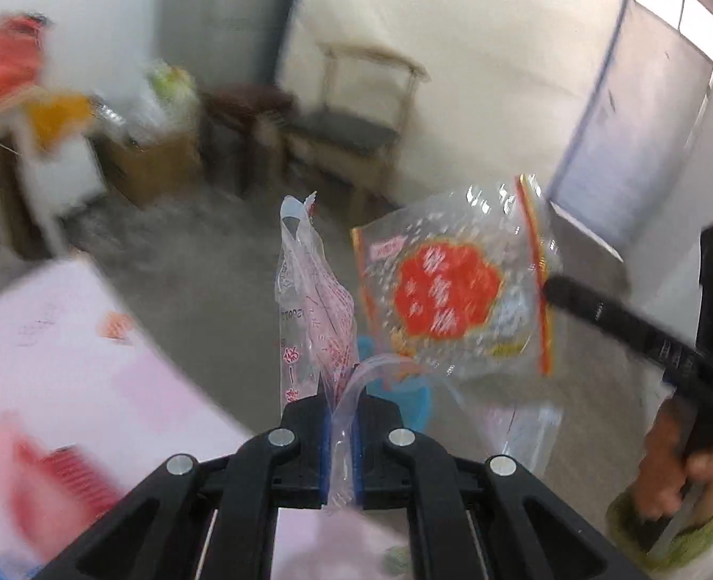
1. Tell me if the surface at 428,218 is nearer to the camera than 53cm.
yes
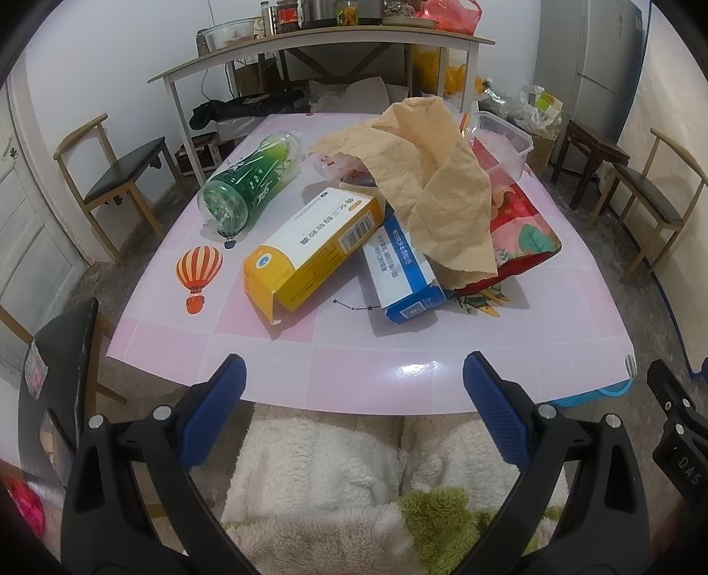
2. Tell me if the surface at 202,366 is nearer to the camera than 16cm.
no
